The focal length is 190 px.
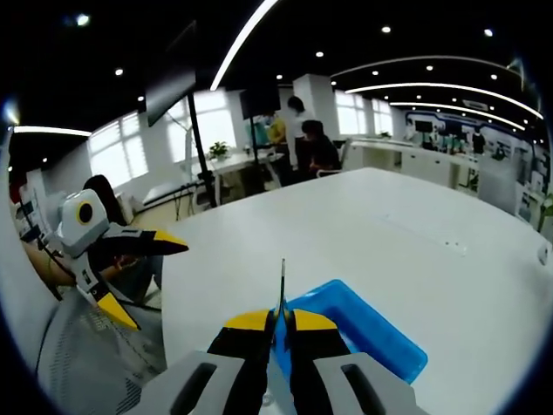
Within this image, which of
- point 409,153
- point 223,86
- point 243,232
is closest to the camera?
point 243,232

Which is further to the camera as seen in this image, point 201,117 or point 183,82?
point 201,117

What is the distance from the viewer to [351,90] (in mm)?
4433

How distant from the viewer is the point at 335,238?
1.341 feet

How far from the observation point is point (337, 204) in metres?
0.59

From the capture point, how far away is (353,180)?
818mm

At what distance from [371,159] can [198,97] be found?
12.740ft

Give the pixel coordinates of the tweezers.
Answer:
[283,289]

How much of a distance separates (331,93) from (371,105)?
99.71 inches

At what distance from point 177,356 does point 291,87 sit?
5.34 m

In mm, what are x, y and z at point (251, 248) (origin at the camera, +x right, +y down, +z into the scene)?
(-58, 94, 420)

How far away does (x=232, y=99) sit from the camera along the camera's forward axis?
148.21 inches

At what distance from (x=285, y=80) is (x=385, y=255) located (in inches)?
192.47

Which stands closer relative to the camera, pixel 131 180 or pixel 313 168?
pixel 313 168

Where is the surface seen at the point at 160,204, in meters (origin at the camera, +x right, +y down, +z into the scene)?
(-2.743, -0.120, 3.762)

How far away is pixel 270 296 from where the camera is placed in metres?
0.28

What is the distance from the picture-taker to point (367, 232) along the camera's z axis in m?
0.41

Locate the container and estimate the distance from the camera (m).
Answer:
[364, 332], 0.173 m

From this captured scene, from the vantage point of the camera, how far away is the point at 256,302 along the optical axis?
26.6 cm
